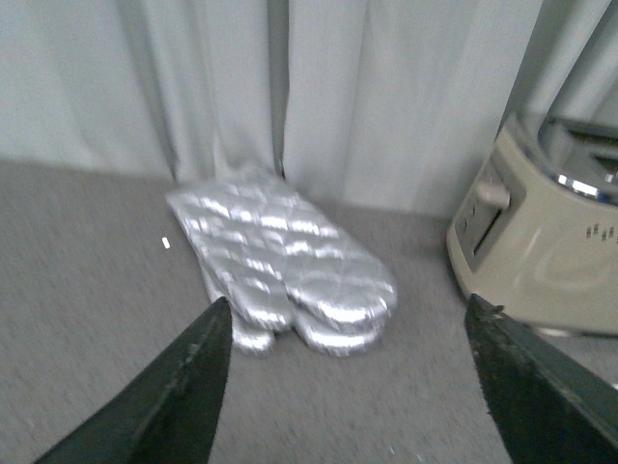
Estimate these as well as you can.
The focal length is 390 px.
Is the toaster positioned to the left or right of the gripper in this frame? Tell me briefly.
My answer: right.
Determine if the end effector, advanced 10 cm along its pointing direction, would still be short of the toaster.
Yes
